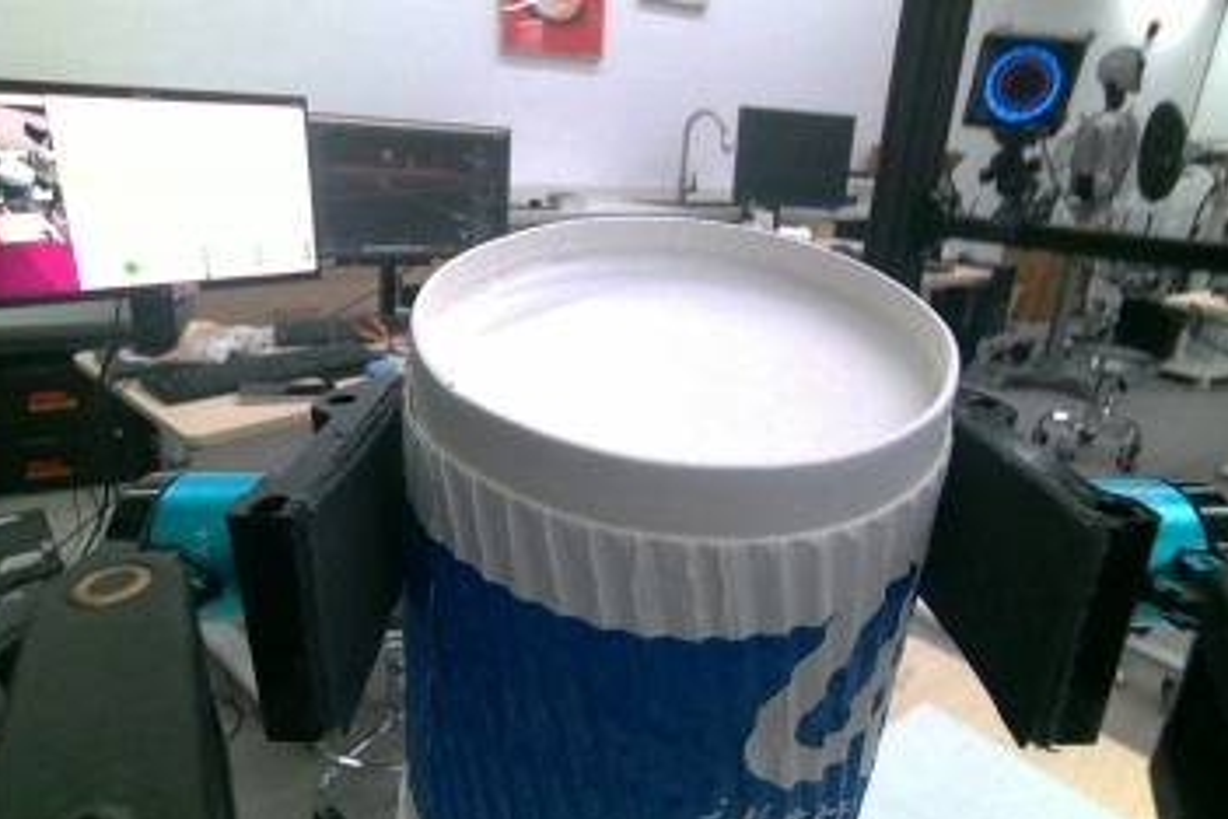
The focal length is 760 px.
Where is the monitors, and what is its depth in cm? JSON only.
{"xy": [113, 183], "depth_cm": 132.6}
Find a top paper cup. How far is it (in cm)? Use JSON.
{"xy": [666, 526], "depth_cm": 6.8}
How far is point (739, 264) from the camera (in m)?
0.113
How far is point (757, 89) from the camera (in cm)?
370.7
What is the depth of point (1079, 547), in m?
0.071
